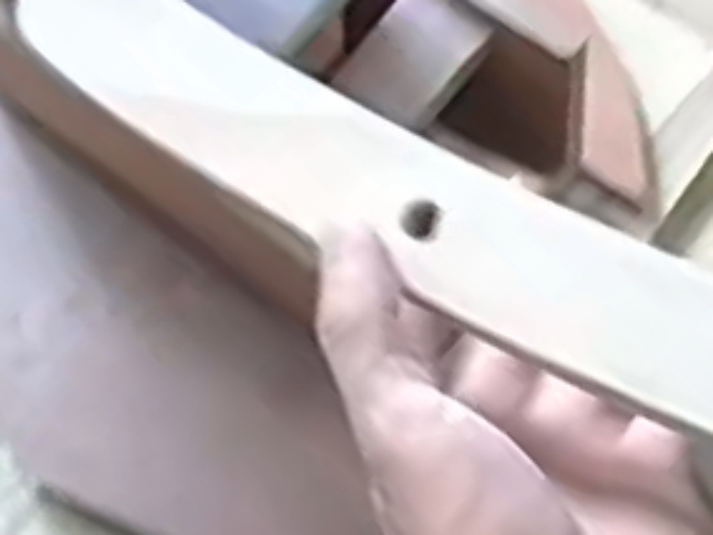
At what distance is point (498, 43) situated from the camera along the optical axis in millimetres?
590

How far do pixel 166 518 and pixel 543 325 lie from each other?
29.8 centimetres

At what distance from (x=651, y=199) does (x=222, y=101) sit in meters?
0.306

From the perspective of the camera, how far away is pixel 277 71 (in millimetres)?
417

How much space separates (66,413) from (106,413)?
1.8cm

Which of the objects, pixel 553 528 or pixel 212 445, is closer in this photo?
pixel 553 528

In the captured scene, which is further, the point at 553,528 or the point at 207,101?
the point at 207,101

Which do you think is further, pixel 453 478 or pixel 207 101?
pixel 207 101

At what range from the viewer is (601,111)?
2.234 ft

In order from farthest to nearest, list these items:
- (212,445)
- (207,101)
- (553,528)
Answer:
1. (212,445)
2. (207,101)
3. (553,528)

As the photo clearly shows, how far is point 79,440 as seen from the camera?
0.649m

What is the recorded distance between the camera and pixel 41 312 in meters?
0.676

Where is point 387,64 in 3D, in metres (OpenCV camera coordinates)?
(0.013, -0.084, 0.611)

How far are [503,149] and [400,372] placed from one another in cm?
26.1

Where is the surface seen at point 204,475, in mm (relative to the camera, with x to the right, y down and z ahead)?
(-62, 85, 631)

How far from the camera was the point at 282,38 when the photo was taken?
501 mm

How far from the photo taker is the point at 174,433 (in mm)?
641

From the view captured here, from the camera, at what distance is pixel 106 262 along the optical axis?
2.237ft

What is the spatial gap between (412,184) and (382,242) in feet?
0.059

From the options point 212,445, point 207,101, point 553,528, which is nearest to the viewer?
point 553,528

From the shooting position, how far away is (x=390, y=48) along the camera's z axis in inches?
24.08

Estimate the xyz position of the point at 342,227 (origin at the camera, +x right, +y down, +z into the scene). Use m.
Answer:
(-0.003, -0.011, 0.391)
